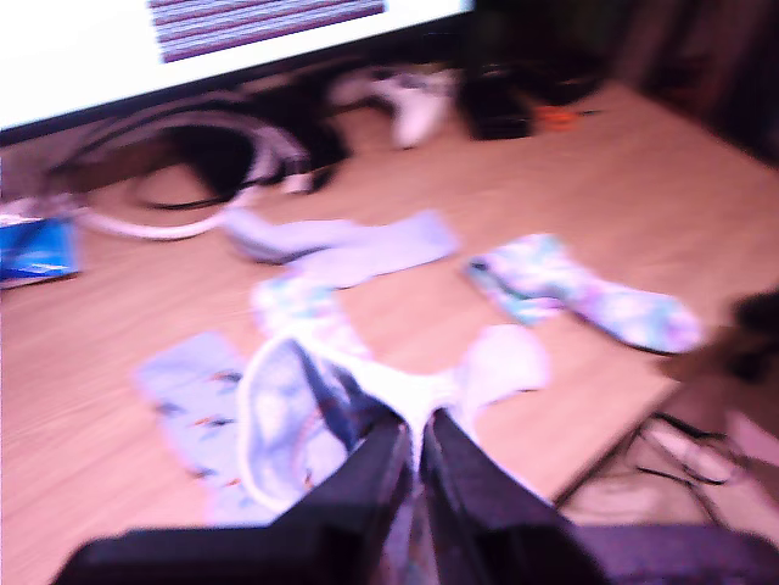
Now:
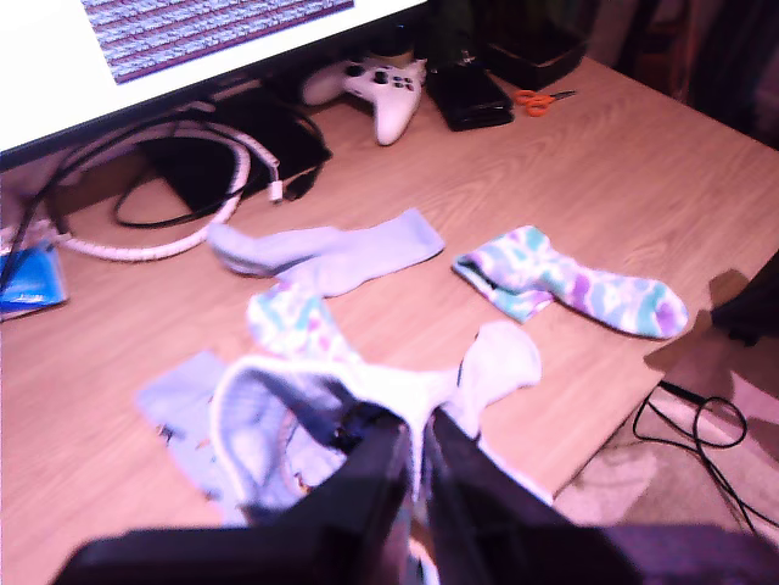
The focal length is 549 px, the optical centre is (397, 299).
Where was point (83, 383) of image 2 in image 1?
[85, 353]
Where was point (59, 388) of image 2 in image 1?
[61, 356]
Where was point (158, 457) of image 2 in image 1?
[151, 432]
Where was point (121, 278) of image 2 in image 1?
[133, 255]
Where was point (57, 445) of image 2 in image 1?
[54, 412]
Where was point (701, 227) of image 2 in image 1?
[716, 250]
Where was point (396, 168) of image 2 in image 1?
[413, 171]
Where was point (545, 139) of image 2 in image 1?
[565, 154]
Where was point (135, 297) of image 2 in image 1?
[145, 275]
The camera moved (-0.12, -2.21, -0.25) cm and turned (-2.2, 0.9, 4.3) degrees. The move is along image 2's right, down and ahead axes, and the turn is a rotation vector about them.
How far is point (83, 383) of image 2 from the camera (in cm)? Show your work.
In image 1: (85, 353)
Lens distortion: small
Without the rotation = (85, 353) rotated by (2.2, -0.9, -4.3) degrees = (79, 356)
Shift in y = 356 − 383 = -27 px
Pixels from centre = 356 − 299 = 57 px
Depth = (focal length × move down − pixels from centre × move ahead) ÷ shift = (549 × (-2.21) − 57 × (-0.25)) ÷ (-27) = (-1213.29 − (-14.25)) ÷ (-27) = -1199.04 ÷ (-27) = 44.4 cm
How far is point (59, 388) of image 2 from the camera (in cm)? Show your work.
In image 1: (61, 356)
Lens distortion: small
Without the rotation = (61, 356) rotated by (2.2, -0.9, -4.3) degrees = (55, 361)
Shift in y = 361 − 388 = -27 px
Pixels from centre = 361 − 299 = 62 px
Depth = (focal length × move down − pixels from centre × move ahead) ÷ shift = (549 × (-2.21) − 62 × (-0.25)) ÷ (-27) = (-1213.29 − (-15.5)) ÷ (-27) = -1197.79 ÷ (-27) = 44.4 cm
